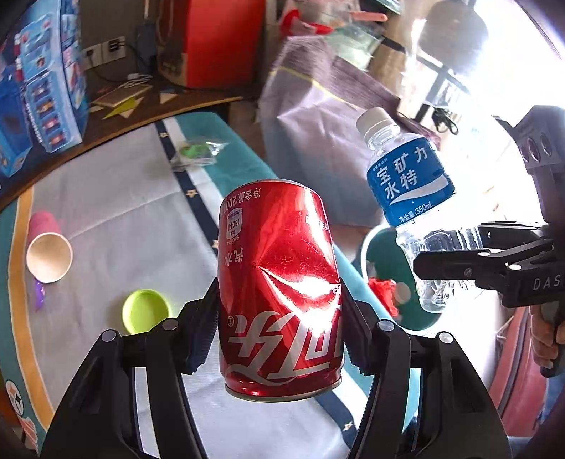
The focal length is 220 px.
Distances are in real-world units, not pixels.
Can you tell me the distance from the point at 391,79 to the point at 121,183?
3.604 ft

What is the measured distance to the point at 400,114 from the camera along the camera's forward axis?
606 mm

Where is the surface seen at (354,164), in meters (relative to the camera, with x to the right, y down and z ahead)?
(0.156, -0.139, 0.439)

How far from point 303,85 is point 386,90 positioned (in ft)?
1.082

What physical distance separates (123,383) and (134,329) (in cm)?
17.5

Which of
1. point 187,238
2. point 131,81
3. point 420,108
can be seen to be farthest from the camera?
point 420,108

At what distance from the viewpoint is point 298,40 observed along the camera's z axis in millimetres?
317

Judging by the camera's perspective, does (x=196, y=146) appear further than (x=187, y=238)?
Yes

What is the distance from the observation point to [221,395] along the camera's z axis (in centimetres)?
16.2

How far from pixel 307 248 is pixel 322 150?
1.379 feet

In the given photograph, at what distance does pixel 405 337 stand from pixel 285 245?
59mm

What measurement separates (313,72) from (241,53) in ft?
0.670

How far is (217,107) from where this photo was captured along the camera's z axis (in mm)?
451

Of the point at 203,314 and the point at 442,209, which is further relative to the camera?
the point at 442,209

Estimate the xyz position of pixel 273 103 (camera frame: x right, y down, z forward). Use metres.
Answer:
(-0.021, -0.309, 0.473)

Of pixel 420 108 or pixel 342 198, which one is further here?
pixel 420 108

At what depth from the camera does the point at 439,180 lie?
110 millimetres

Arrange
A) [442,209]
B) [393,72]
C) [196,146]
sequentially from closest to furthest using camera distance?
[442,209] < [196,146] < [393,72]

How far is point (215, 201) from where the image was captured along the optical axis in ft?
0.944

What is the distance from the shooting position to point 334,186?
0.463 meters

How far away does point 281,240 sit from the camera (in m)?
0.084

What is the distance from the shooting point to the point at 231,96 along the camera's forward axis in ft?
1.473

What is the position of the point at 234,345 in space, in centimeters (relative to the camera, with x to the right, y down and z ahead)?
(-1.7, 4.2, 7.1)
